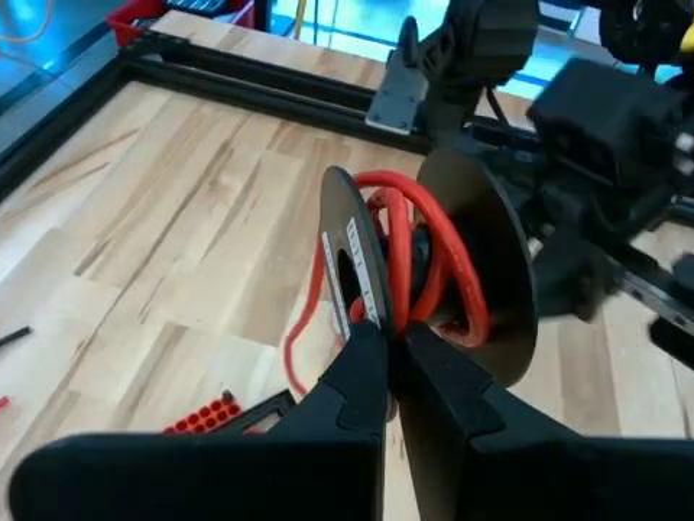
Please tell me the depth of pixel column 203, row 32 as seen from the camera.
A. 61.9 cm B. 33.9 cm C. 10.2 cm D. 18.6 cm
A
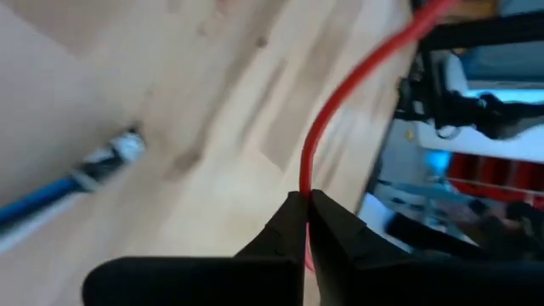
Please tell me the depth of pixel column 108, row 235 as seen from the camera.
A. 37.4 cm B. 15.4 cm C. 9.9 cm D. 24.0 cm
B
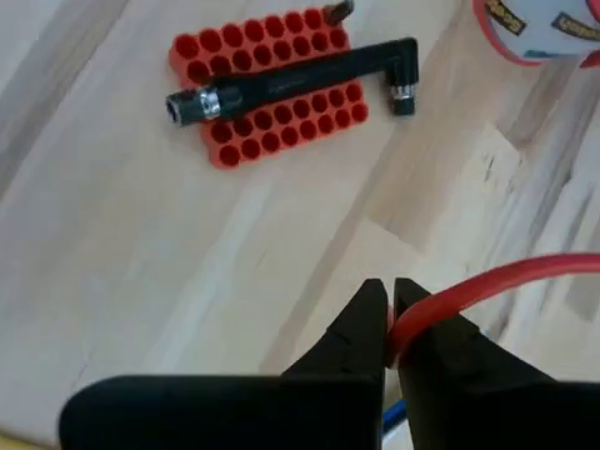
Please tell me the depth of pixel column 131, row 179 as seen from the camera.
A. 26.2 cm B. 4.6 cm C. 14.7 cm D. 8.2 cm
C
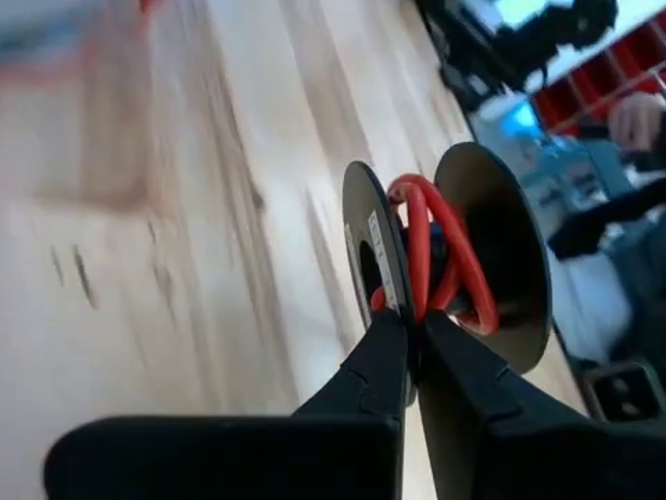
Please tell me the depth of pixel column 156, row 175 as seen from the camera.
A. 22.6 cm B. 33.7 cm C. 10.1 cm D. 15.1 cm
D
